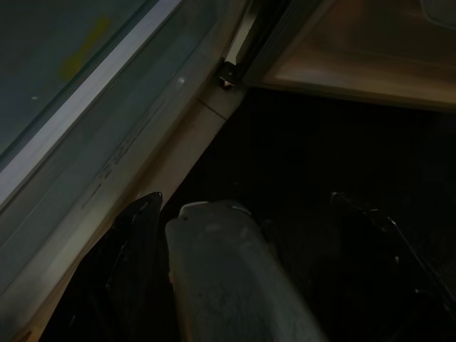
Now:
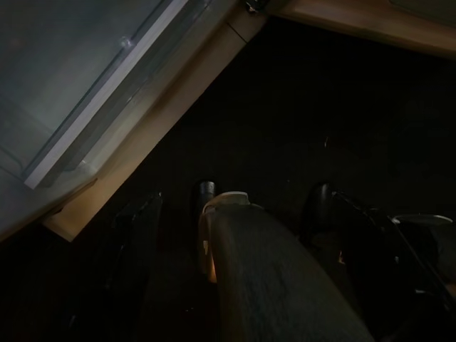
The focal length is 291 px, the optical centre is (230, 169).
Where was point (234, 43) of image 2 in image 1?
[212, 122]
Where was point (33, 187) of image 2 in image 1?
out of view
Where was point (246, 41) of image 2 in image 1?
[225, 118]
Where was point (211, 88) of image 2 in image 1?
[192, 177]
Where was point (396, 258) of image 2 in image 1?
on the gripper
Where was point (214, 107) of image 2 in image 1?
[199, 199]
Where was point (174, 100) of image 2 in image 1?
hidden
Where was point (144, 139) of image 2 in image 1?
hidden
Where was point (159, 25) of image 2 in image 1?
[94, 69]
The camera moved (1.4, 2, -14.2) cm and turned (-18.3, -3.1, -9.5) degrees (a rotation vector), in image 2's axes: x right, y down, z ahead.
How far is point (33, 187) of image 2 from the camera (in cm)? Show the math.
Match in image 1: out of view, so can't triangulate
Depth ≈ 32.4 cm
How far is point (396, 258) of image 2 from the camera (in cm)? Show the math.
Match in image 1: it moves with the camera, so can't triangulate
Depth ≈ 7.4 cm
